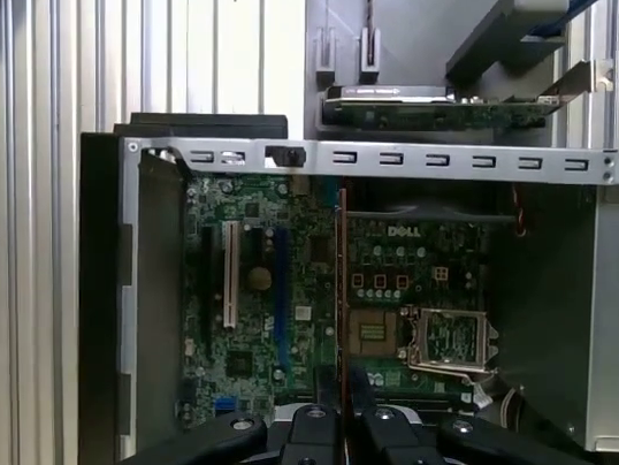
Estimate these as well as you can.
Could you estimate how far the spot at pixel (x=208, y=197) is from the camera, in cm? No need to be exact. Number only.
Answer:
38
I'm wondering how far the spot at pixel (x=388, y=341) is from the spot at pixel (x=423, y=273). [cm] No need to be exact. Number only.
Answer:
6
Guess how far the spot at pixel (x=518, y=61) is from the lens. [cm] No need to be exact. Number only.
Answer:
37
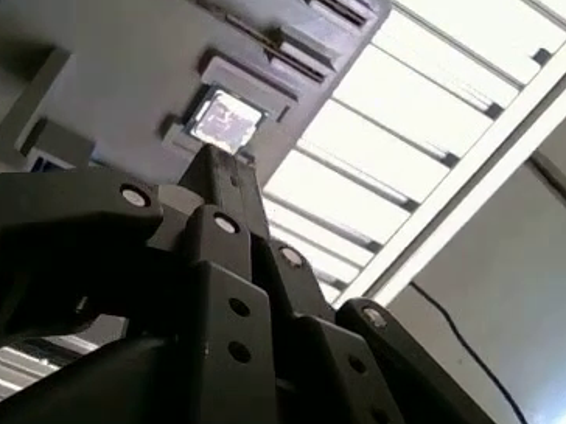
Could you estimate how far the spot at pixel (x=364, y=104) is from the camera, in cm? No need to be exact. Number only.
Answer:
38
I'm wondering how far the spot at pixel (x=331, y=353) is from the spot at pixel (x=484, y=233). [cm] No need to be exact. Number only.
Answer:
115
Guess how far the spot at pixel (x=484, y=233) is from the lens. [cm] No need to be exact. Number only.
Answer:
119
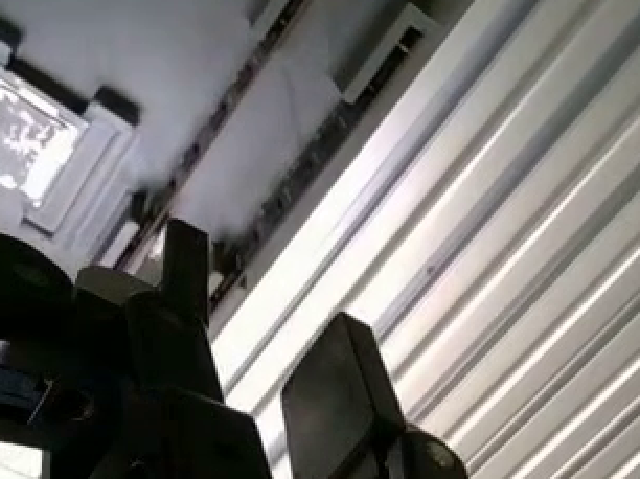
Could you estimate how far the spot at pixel (x=595, y=199) is from the camera, in cm? No need to be exact. Number only.
Answer:
33
I'm wondering how far the spot at pixel (x=595, y=199) is from the spot at pixel (x=597, y=291). [cm] No need to be exact. Number only.
Answer:
4
Guess how far the spot at pixel (x=402, y=172) is from the lens. [cm] No need to be exact. Number only.
Answer:
32
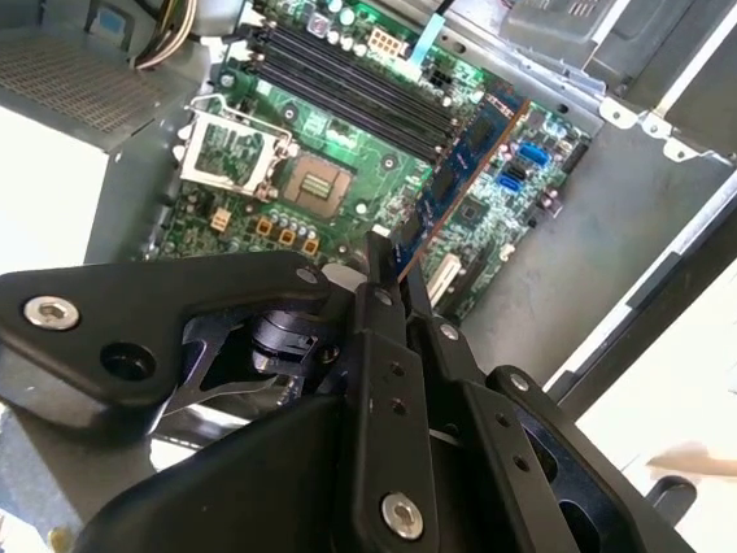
Could you estimate how far the spot at pixel (x=339, y=284) is from the camera, in cm? No need to be exact. Number only.
Answer:
13
I'm wondering how far the spot at pixel (x=698, y=425) is from the spot at pixel (x=275, y=551). [cm] No need to be exact. Number only.
Answer:
86
Guess how far the spot at pixel (x=325, y=421) is from the lens. [cm] No need to be exact. Number only.
Answer:
8
